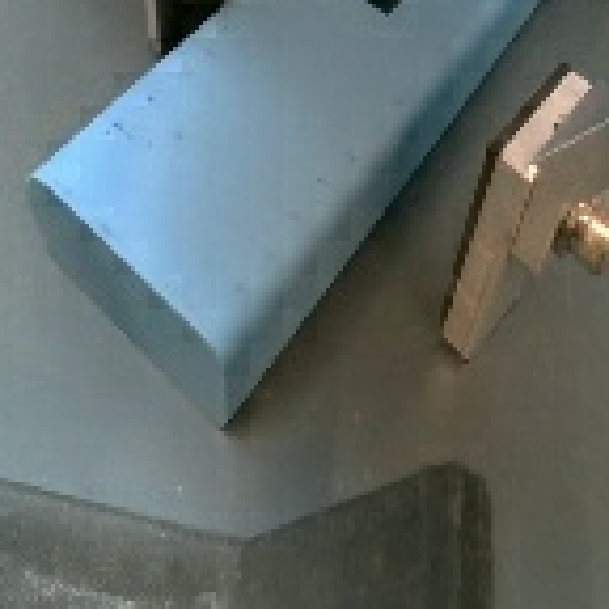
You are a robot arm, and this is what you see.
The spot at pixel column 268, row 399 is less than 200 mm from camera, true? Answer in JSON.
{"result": true}
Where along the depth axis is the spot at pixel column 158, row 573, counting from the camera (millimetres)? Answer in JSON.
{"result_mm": 100}
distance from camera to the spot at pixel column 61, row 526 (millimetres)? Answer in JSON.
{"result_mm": 102}
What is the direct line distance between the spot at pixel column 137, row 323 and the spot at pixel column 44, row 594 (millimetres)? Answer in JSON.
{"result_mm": 38}
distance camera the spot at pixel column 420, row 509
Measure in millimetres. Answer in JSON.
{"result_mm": 79}
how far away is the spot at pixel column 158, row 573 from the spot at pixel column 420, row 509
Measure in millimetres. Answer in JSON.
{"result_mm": 43}
